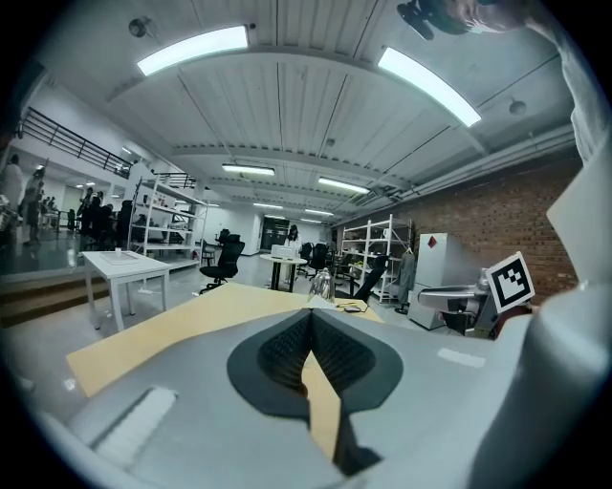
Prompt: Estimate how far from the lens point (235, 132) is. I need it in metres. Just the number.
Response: 2.02

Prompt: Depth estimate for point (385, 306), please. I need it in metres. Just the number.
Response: 2.70

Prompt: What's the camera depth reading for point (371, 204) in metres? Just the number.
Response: 4.37

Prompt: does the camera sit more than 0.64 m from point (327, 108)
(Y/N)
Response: Y

